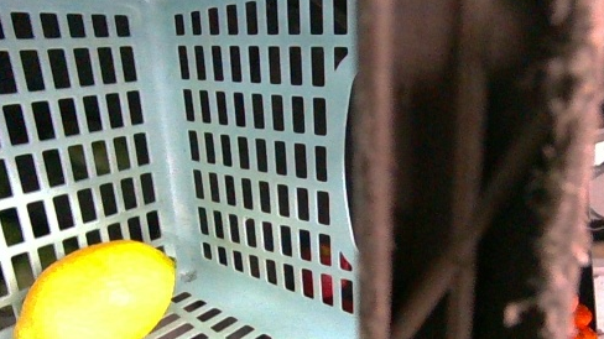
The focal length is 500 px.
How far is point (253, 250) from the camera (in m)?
0.327
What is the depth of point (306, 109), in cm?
26.3
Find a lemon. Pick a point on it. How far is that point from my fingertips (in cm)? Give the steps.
Where the fingertips would meet: at (416, 303), depth ≈ 10.2 cm
Lemon: at (94, 302), depth ≈ 26.4 cm
Ahead = object depth - fingertip depth = 26.4 - 10.2 = 16.2 cm
Right of the fingertips ≈ -15.9 cm
Down from the fingertips ≈ 3.4 cm
Total distance = √(ahead² + right² + down²) = √(16.2² + (-15.9)² + 3.4²) = 23.0 cm
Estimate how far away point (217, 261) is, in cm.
34.8
